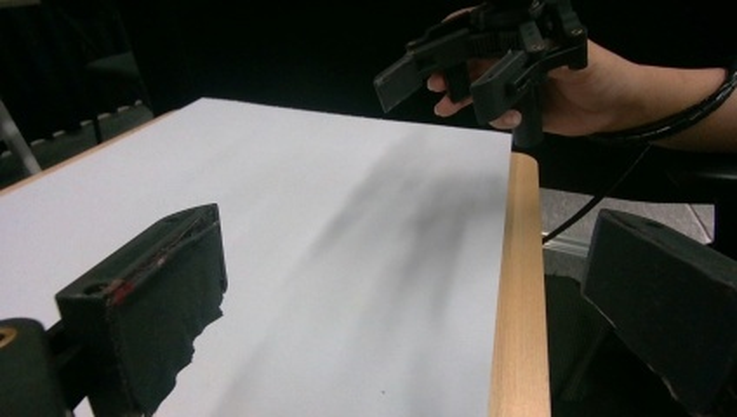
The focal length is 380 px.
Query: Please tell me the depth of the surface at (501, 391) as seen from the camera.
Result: 0.24 metres
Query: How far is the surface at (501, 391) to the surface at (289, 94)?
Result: 1.22 metres
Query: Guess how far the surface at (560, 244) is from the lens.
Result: 1.25 metres
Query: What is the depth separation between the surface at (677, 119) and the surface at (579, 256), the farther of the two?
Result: 0.91 metres
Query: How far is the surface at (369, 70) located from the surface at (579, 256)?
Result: 0.90 metres
